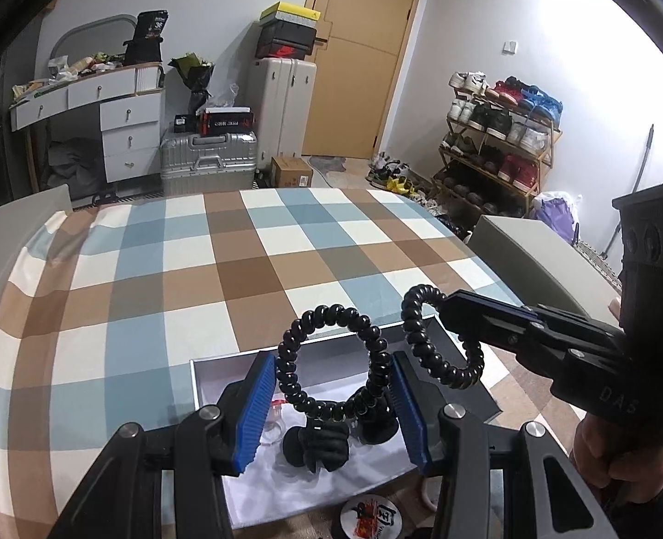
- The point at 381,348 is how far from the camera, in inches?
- Estimated at 4.6 in.
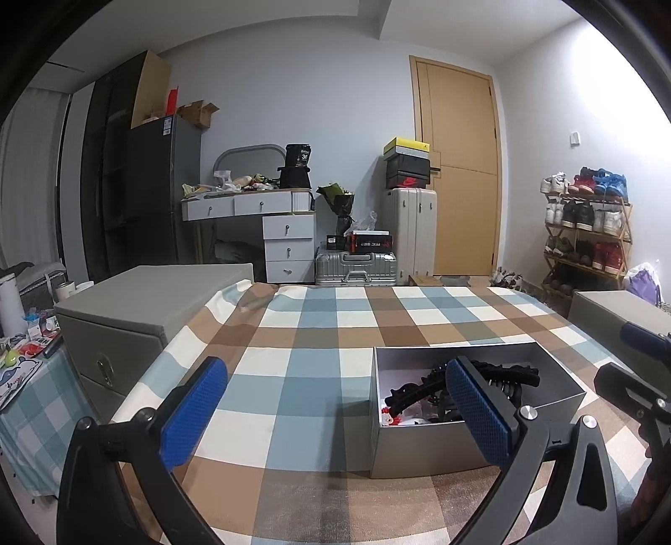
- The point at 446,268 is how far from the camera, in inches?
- Estimated at 89.1 in.
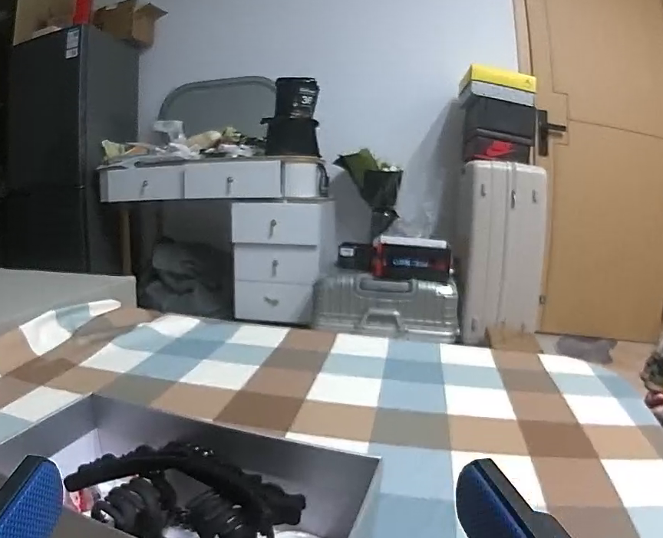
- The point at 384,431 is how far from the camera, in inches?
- Estimated at 14.3 in.
